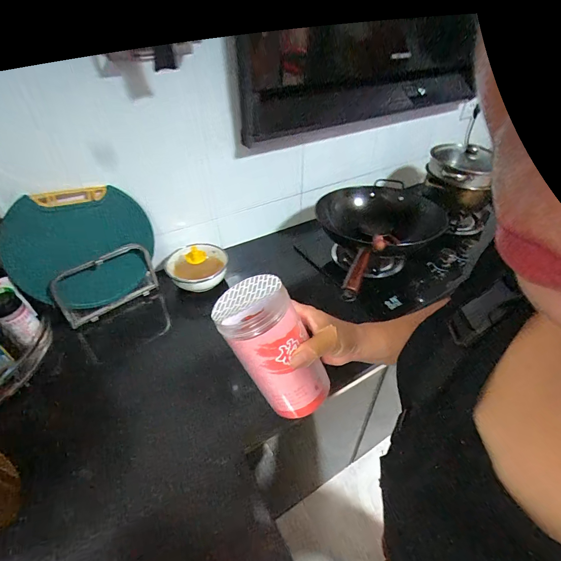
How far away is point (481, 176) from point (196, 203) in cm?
88.3

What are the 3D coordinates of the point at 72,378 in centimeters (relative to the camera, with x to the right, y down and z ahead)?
(-47.4, 22.3, 73.7)

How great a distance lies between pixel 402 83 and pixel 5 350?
1199 millimetres

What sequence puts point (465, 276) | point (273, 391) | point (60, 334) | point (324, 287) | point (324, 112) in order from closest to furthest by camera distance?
point (273, 391)
point (60, 334)
point (324, 112)
point (465, 276)
point (324, 287)

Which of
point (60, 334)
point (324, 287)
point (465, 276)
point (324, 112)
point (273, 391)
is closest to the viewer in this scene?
point (273, 391)

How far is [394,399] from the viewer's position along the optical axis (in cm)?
129.7

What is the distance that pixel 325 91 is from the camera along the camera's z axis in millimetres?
793

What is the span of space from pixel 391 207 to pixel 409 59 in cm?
41.9

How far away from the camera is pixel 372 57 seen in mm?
840

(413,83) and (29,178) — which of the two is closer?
(29,178)

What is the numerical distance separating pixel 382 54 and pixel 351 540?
1.44 m

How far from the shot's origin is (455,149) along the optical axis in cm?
108.1

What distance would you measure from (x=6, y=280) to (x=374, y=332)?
2.319 ft

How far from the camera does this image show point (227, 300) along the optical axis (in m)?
0.35

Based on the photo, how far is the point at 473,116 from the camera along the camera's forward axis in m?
1.33

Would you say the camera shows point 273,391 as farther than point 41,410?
No

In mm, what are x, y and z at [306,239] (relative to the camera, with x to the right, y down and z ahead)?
(90, -141, 1110)

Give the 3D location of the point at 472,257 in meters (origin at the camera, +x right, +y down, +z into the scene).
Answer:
(0.573, -0.068, 0.966)

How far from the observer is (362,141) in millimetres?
1124

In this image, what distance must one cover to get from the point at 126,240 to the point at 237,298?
0.56m

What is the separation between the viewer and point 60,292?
0.70 meters

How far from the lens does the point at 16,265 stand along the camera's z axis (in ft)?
2.13

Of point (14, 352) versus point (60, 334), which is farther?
point (60, 334)
